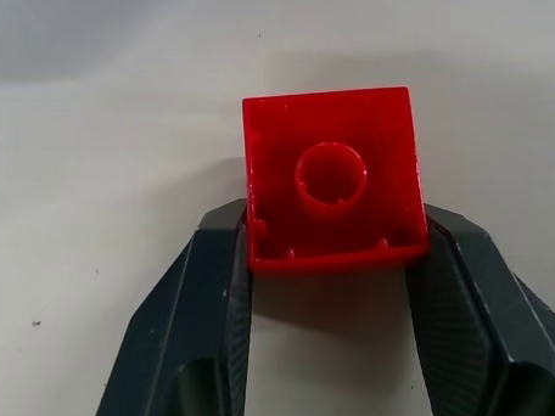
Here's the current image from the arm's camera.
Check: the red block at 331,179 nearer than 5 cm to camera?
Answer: no
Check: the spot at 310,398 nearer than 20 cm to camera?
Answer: yes
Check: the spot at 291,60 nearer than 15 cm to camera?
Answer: yes
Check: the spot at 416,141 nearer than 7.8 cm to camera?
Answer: no
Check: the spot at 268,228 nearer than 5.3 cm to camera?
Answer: no
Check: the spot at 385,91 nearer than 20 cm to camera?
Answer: yes
